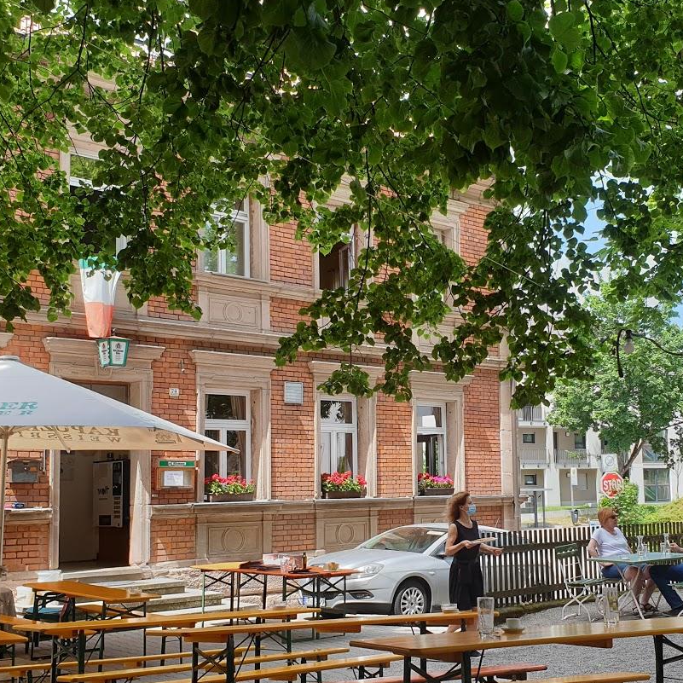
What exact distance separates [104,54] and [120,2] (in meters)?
2.16

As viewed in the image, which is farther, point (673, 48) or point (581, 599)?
point (581, 599)

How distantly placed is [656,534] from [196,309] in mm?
13691

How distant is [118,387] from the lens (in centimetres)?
1576

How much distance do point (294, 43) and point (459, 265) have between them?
6.01 m

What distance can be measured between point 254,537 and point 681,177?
32.8ft

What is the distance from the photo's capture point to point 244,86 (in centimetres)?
657

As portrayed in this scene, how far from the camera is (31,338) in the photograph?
1396 centimetres

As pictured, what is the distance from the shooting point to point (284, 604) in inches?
558

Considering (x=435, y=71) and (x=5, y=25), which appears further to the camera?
(x=5, y=25)

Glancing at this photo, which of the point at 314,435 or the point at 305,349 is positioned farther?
the point at 314,435

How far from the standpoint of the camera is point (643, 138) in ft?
25.9

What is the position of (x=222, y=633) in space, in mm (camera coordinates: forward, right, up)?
(6239, -755, -1847)

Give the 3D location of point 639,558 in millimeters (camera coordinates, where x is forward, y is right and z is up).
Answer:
(13290, 3912, -2860)

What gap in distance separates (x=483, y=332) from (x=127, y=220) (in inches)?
128

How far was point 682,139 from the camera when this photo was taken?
8518 millimetres

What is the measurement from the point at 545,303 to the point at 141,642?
6716mm

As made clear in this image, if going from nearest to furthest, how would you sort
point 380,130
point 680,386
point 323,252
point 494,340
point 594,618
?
point 380,130 → point 494,340 → point 323,252 → point 594,618 → point 680,386

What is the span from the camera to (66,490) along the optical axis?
689 inches

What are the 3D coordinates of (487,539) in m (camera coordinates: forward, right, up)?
(16.24, 2.35, -3.21)

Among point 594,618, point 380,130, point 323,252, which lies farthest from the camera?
point 594,618

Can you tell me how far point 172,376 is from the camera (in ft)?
51.5

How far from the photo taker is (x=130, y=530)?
49.7ft
